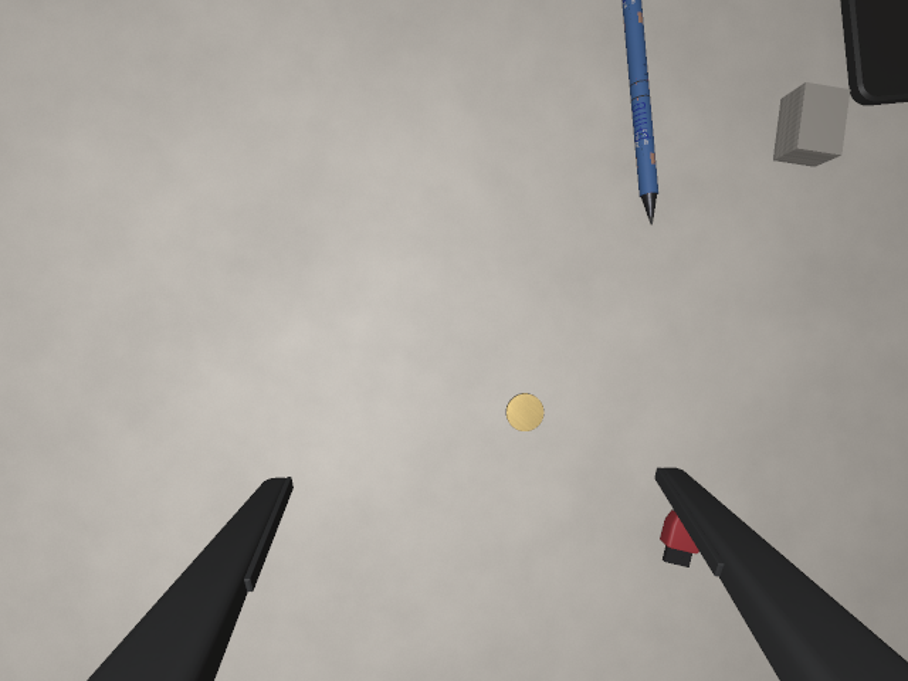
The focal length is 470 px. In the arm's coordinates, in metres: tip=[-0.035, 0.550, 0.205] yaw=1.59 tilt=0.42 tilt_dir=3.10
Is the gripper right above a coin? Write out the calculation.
Coin: at (524, 412)
Spot straight below the gripper: (453, 412)
Offset right in the image ~ 0.037 m
Offset up in the image ~ -0.001 m
Image right, in the arm's axes = (cos(yaw), sin(yaw)) = (cos(1.59), sin(1.59)) = (-0.019, 1.000)
Image up, in the arm's axes = (-sin(yaw), cos(yaw)) = (-1.000, -0.019)
Move = offset right * image right + offset up * image up = 0.037 * (-0.019, 1.000) + (-0.001) * (-1.000, -0.019) = (0.000, 0.037) m
Target = tip + move = (-0.035, 0.550) + (0.000, 0.037) = (-0.035, 0.587) m
Length of the move = sqrt(0.000**2 + 0.037**2) = 0.037 m
Lined up (within 0.02 m)? 0.037 >= 0.02, so no
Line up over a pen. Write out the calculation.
Pen: at (640, 104)
Spot straight below the gripper: (453, 412)
Offset right in the image ~ 0.099 m
Offset up in the image ~ 0.161 m
Image right, in the arm's axes = (cos(yaw), sin(yaw)) = (cos(1.59), sin(1.59)) = (-0.019, 1.000)
Image up, in the arm's axes = (-sin(yaw), cos(yaw)) = (-1.000, -0.019)
Move = offset right * image right + offset up * image up = 0.099 * (-0.019, 1.000) + 0.161 * (-1.000, -0.019) = (-0.163, 0.096) m
Target = tip + move = (-0.035, 0.550) + (-0.163, 0.096) = (-0.198, 0.646) m
Length of the move = sqrt((-0.163)**2 + 0.096**2) = 0.189 m
Lined up before moving (within 0.02 m)? 0.189 >= 0.02, so no
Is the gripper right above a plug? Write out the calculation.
Plug: at (677, 541)
Spot straight below the gripper: (453, 412)
Offset right in the image ~ 0.117 m
Offset up in the image ~ -0.069 m
Image right, in the arm's axes = (cos(yaw), sin(yaw)) = (cos(1.59), sin(1.59)) = (-0.019, 1.000)
Image up, in the arm's axes = (-sin(yaw), cos(yaw)) = (-1.000, -0.019)
Move = offset right * image right + offset up * image up = 0.117 * (-0.019, 1.000) + (-0.069) * (-1.000, -0.019) = (0.067, 0.118) m
Target = tip + move = (-0.035, 0.550) + (0.067, 0.118) = (0.032, 0.668) m
Length of the move = sqrt(0.067**2 + 0.118**2) = 0.136 m
Lined up (within 0.02 m)? 0.136 >= 0.02, so no
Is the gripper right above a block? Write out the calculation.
Block: at (812, 125)
Spot straight below the gripper: (453, 412)
Offset right in the image ~ 0.186 m
Offset up in the image ~ 0.147 m
Image right, in the arm's axes = (cos(yaw), sin(yaw)) = (cos(1.59), sin(1.59)) = (-0.019, 1.000)
Image up, in the arm's axes = (-sin(yaw), cos(yaw)) = (-1.000, -0.019)
Move = offset right * image right + offset up * image up = 0.186 * (-0.019, 1.000) + 0.147 * (-1.000, -0.019) = (-0.151, 0.183) m
Target = tip + move = (-0.035, 0.550) + (-0.151, 0.183) = (-0.186, 0.733) m
Length of the move = sqrt((-0.151)**2 + 0.183**2) = 0.237 m
Lined up (within 0.02 m)? 0.237 >= 0.02, so no
